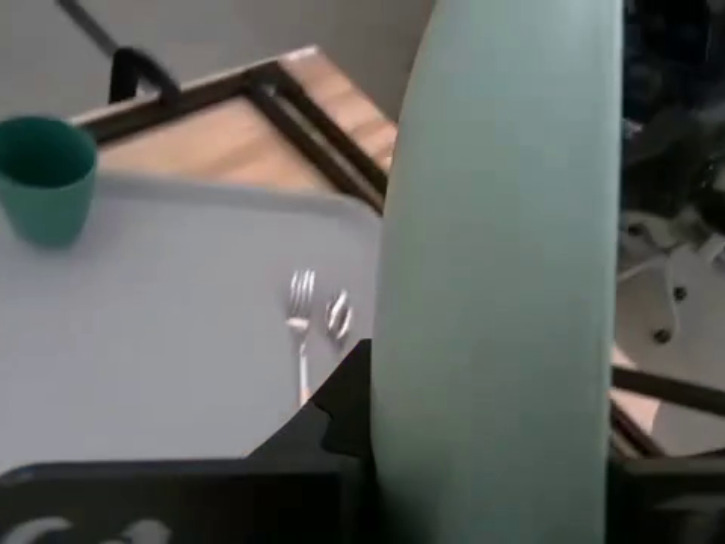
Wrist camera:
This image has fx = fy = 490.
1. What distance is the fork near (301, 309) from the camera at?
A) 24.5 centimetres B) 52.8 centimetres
B)
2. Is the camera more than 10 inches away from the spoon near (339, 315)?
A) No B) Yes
B)
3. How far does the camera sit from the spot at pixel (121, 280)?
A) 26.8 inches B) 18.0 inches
B)
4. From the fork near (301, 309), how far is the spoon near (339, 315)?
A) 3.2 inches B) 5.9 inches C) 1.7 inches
C)
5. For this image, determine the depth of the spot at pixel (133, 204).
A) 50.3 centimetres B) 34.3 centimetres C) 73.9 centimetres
A)
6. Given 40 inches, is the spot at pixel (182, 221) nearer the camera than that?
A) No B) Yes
B)
